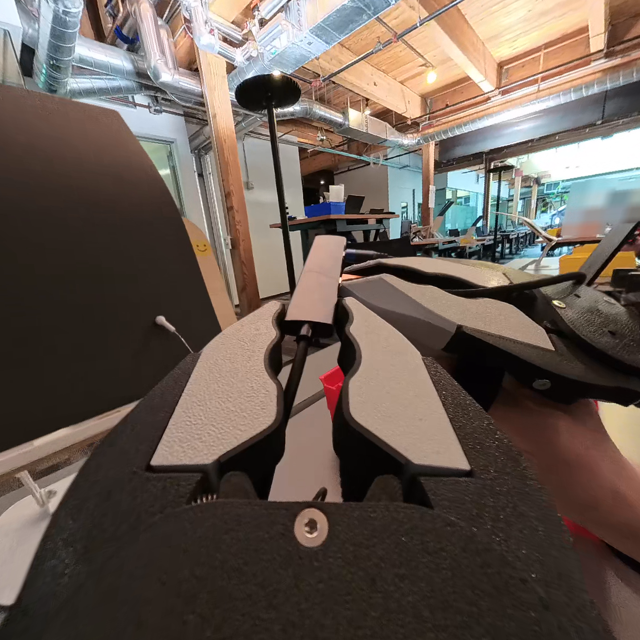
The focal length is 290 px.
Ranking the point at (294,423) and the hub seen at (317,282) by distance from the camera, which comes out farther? The point at (294,423)
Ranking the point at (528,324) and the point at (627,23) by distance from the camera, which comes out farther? The point at (627,23)
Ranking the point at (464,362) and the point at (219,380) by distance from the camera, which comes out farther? The point at (464,362)
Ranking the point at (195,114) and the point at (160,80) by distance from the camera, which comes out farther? The point at (195,114)
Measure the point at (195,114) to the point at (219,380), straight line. 475.8 cm
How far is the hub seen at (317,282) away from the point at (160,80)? 344.8 cm
